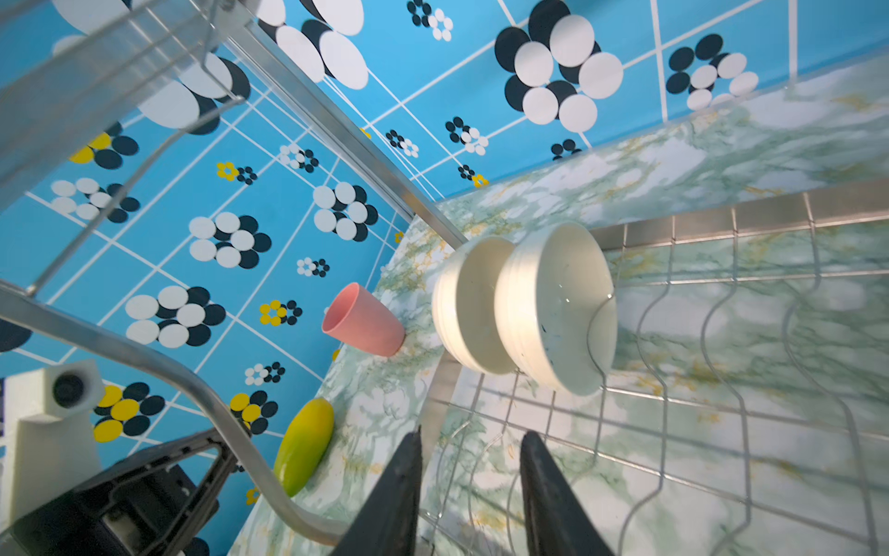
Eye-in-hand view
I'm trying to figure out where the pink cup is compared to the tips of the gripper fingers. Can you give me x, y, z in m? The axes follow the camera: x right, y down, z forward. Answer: (-0.144, 0.014, 0.344)
